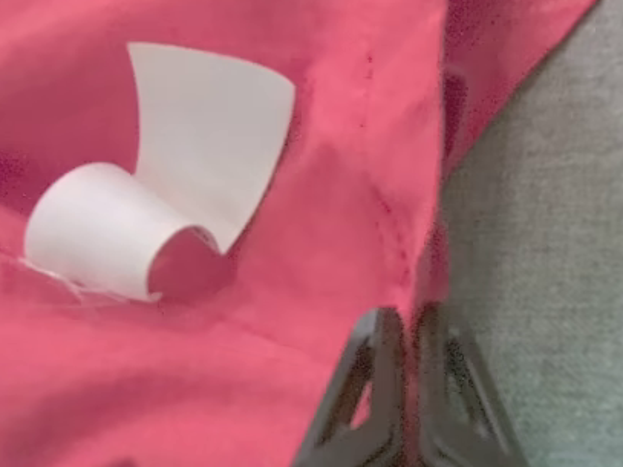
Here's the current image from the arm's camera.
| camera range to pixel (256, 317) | 12.2 cm |
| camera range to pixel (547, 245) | 11.2 cm |
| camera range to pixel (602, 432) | 9.1 cm |
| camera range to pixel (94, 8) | 14.0 cm |
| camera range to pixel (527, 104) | 13.4 cm |
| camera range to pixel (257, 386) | 11.1 cm |
